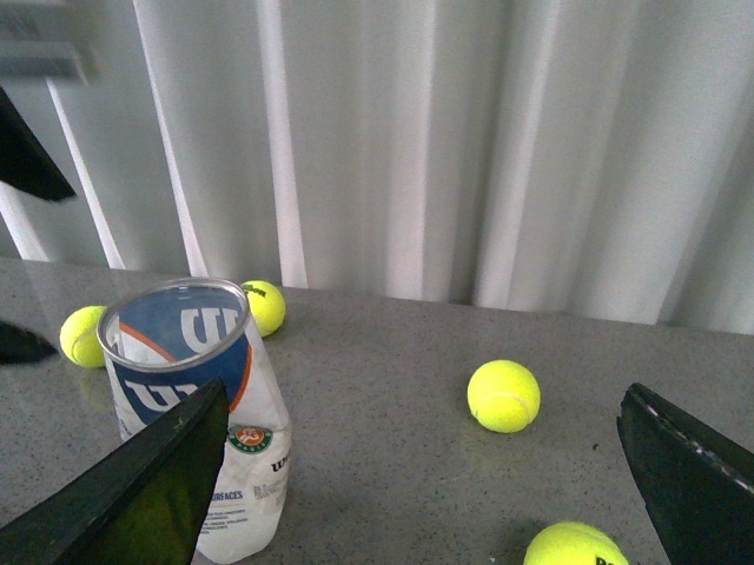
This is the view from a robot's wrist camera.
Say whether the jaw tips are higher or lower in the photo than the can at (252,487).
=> In the photo, the jaw tips appear higher than the can at (252,487).
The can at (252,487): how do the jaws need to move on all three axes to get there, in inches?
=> The fingertips need to go 3.1 inches to the left, 6.4 inches down and 3.9 inches forward.
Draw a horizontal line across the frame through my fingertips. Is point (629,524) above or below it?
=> Point (629,524) appears below the fingertips in the frame.
